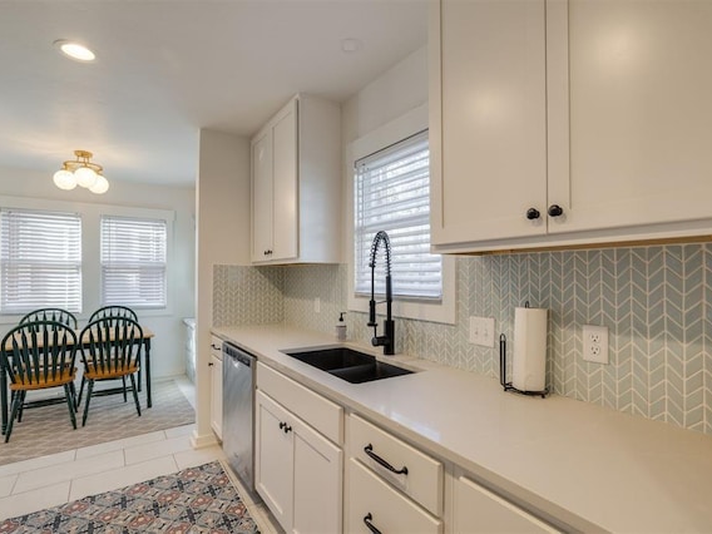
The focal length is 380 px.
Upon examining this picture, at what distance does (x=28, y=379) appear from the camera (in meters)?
3.04

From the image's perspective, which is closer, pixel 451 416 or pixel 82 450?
pixel 451 416

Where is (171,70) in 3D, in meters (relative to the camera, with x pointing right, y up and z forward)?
(-1.03, 1.09, 2.09)

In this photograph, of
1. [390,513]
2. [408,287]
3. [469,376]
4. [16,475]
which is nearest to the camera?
[390,513]

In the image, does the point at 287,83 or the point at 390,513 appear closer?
the point at 390,513

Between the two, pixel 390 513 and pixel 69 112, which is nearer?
pixel 390 513

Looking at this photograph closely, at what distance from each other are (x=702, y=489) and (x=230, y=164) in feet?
10.3

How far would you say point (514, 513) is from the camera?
2.58 ft

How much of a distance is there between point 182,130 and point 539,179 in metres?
2.82

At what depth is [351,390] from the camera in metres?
1.35

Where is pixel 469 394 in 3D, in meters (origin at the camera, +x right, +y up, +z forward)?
(0.39, -0.44, 1.33)

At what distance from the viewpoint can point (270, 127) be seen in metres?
2.74

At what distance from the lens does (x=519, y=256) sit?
58.0 inches

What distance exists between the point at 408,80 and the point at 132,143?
99.0 inches

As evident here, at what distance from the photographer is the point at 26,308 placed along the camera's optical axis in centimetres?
399

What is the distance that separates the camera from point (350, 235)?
2.43 m

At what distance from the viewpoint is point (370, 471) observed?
120 cm

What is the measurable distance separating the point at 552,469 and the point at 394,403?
19.7 inches

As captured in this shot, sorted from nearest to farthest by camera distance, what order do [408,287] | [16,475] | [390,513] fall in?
[390,513] < [408,287] < [16,475]

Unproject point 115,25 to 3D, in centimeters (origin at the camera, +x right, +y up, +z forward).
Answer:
(-109, 109, 170)

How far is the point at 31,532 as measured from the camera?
75.5 inches

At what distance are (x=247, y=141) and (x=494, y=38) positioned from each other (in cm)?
241

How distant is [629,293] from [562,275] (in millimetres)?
214
